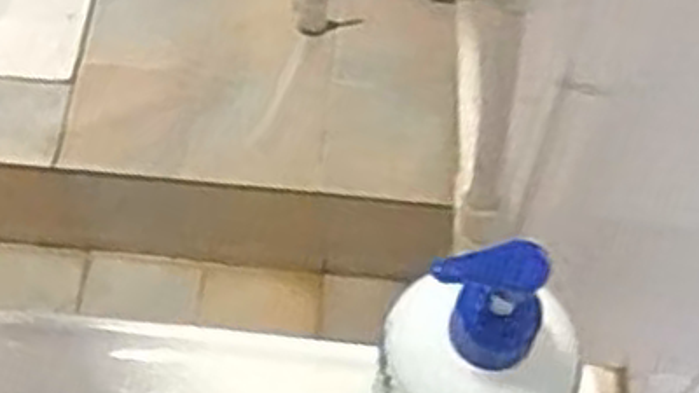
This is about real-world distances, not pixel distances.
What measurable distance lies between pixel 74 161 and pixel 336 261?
0.34 meters

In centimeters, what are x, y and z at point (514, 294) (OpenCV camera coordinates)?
(5.6, 3.3, 39.2)

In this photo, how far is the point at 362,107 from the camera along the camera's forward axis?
1324 millimetres

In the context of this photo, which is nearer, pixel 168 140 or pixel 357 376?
pixel 357 376

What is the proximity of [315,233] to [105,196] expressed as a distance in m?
0.25

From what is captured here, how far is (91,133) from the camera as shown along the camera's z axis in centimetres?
131.7

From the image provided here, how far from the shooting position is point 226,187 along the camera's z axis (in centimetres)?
130.1

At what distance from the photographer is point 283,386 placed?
550 millimetres

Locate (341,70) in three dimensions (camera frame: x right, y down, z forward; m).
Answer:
(-0.010, -0.147, 1.342)

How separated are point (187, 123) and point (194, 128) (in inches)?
0.42

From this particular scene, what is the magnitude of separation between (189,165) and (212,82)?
0.11m

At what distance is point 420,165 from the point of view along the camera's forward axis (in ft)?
4.23

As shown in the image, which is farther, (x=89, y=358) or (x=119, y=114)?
(x=119, y=114)

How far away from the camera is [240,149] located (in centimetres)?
131.1

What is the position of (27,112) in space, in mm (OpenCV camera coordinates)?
(-378, -98, 1320)

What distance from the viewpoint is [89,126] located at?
1324 millimetres

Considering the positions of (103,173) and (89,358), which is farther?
(103,173)

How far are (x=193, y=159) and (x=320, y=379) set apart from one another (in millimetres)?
789

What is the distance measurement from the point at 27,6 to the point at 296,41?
0.38m

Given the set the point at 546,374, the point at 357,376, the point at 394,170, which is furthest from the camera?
the point at 394,170

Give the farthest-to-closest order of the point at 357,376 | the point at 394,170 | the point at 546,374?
1. the point at 394,170
2. the point at 357,376
3. the point at 546,374

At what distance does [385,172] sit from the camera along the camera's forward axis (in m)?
1.30

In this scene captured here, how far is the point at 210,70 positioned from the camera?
1.36m
